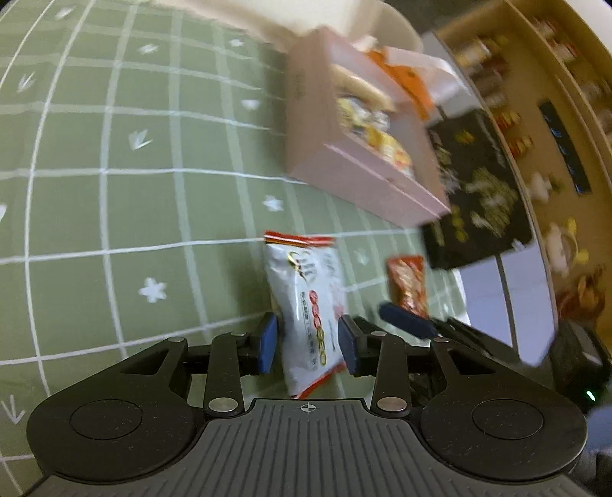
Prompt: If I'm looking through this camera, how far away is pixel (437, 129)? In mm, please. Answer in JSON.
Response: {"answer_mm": 399}

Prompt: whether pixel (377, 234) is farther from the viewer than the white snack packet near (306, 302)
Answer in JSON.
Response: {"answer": true}

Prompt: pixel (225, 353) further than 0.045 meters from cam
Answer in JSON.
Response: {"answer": true}

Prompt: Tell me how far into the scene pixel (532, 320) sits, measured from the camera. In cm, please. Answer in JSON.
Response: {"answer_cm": 85.7}

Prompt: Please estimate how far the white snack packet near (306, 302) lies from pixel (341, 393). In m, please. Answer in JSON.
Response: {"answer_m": 0.101}

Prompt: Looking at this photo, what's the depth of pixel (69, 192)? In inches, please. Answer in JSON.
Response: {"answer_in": 4.5}

